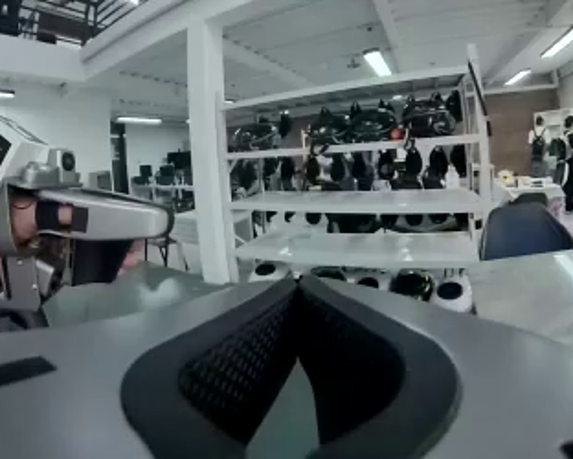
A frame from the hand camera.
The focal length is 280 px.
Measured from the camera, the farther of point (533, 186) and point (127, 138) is point (127, 138).
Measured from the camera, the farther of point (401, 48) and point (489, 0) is point (401, 48).
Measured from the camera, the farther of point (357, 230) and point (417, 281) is point (357, 230).
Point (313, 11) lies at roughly 7.3 ft from the camera.
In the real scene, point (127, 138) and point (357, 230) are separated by 15.7 ft, point to point.
